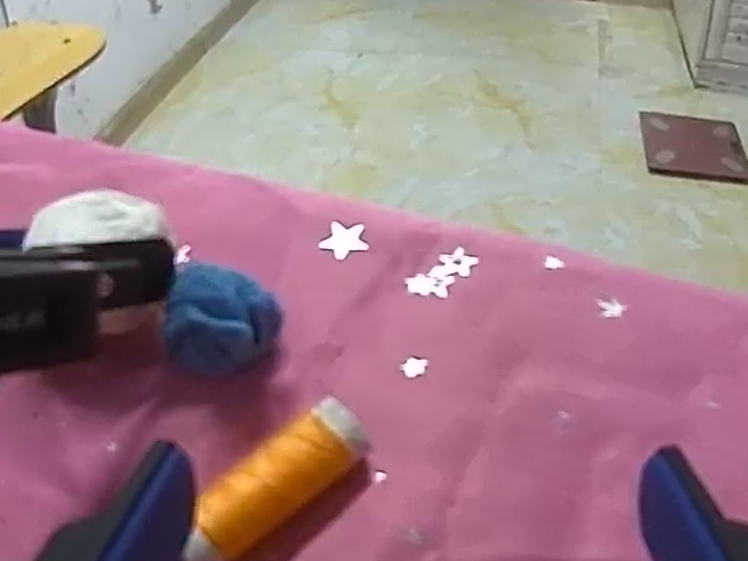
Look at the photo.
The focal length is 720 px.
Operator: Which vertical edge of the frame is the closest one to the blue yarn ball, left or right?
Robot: Left.
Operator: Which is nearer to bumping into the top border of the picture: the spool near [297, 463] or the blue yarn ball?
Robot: The blue yarn ball.
